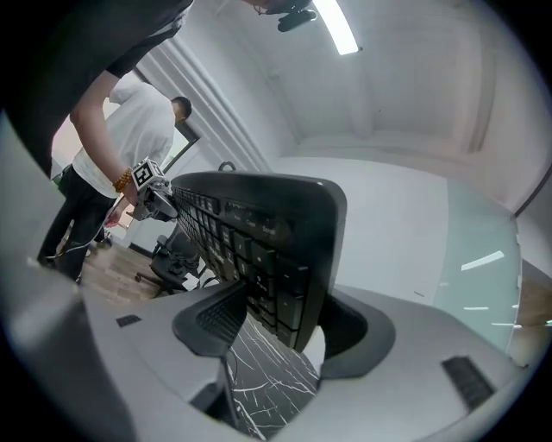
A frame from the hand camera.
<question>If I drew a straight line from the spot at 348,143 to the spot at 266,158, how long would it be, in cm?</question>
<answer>134.2 centimetres or so.</answer>
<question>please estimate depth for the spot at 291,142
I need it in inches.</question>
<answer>About 94.7 inches.</answer>
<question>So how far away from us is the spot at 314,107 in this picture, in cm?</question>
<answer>Close to 181.2 centimetres.</answer>
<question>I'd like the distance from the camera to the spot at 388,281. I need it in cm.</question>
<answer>It's 65.3 centimetres away.</answer>
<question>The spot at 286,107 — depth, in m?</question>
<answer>Looks like 2.011 metres.</answer>
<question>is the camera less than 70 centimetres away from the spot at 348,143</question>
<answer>No.</answer>
